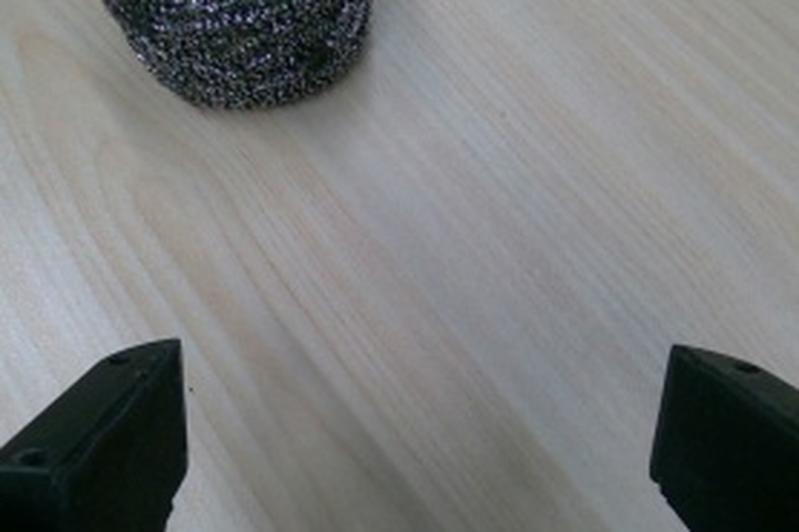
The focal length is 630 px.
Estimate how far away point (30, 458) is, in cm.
6.3
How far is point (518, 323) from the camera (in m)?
0.140
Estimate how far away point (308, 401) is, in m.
0.137
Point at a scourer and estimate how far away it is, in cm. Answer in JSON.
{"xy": [239, 33], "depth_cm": 12.1}
